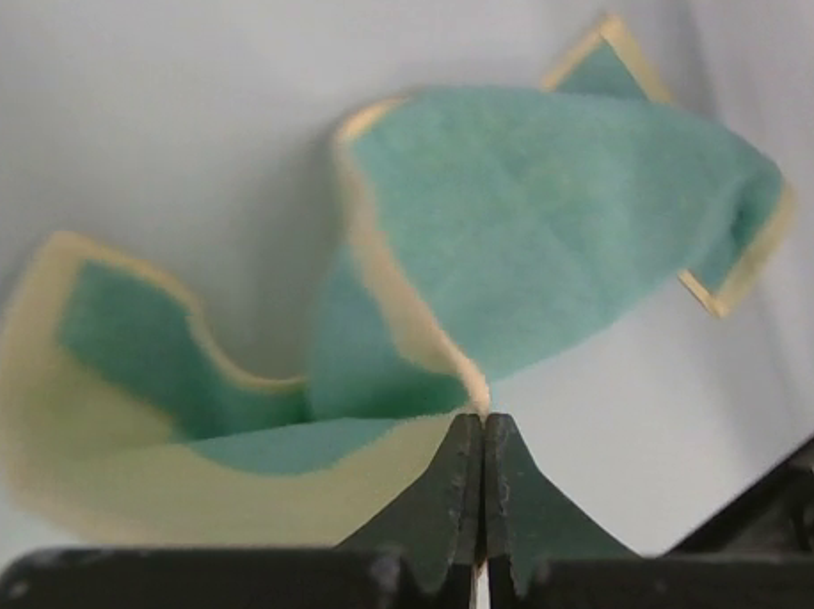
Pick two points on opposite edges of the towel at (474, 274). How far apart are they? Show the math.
True span ≈ 39.1 cm
Edges: (3, 467), (764, 156)
Span in pixels = √((764 - 3)² + (467 - 156)²) = 822 px
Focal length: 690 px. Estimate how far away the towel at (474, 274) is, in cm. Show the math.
Depth = focal length × true span / span in pixels = 690 × 39.1 / 822 = 32.8 cm
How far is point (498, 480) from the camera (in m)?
0.10
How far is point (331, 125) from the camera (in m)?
0.30
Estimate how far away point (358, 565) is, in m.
0.03
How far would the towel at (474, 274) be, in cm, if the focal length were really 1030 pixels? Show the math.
Depth = focal length × true span / span in pixels = 1030 × 39.1 / 822 = 49.0 cm
